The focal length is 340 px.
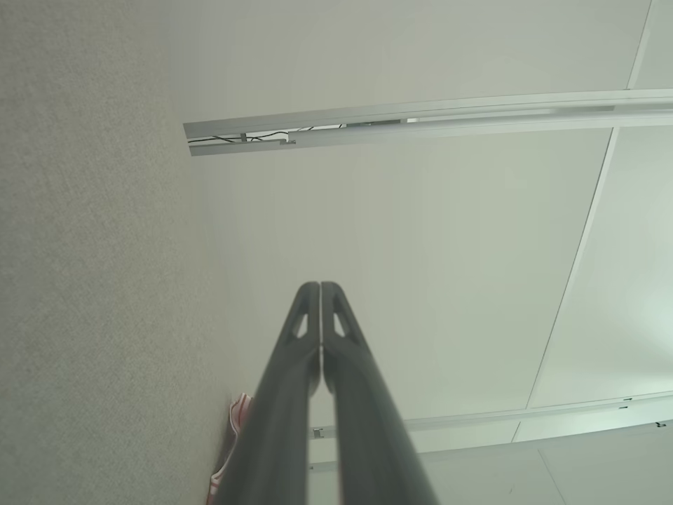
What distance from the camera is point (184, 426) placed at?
32.8 centimetres

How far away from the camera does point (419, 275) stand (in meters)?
0.75

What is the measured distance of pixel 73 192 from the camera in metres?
0.21

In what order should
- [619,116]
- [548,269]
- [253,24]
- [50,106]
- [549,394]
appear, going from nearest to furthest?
[50,106] < [253,24] < [619,116] < [548,269] < [549,394]

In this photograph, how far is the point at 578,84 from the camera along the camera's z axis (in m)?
0.61

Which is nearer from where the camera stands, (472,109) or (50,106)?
(50,106)

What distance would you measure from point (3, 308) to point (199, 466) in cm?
28.7

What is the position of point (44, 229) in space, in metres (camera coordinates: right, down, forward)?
(-0.166, -0.014, 0.185)

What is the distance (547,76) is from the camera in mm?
595

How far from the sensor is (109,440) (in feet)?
0.71

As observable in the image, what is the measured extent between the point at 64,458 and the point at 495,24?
2.436ft

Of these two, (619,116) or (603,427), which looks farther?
(603,427)

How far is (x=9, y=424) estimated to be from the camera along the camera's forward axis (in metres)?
0.15

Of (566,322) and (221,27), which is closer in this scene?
(221,27)

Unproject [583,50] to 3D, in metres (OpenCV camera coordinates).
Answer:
(0.416, -0.340, 0.583)

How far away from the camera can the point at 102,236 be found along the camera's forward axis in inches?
9.15

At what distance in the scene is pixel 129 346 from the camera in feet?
0.82

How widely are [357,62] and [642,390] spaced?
120.7 cm

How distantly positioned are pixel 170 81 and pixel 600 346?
3.685 feet

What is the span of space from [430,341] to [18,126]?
839mm

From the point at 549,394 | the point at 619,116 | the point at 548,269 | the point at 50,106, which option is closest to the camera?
the point at 50,106

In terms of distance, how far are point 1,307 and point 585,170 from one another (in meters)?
0.86

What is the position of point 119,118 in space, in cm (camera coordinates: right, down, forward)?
(-17.3, -10.7, 26.8)
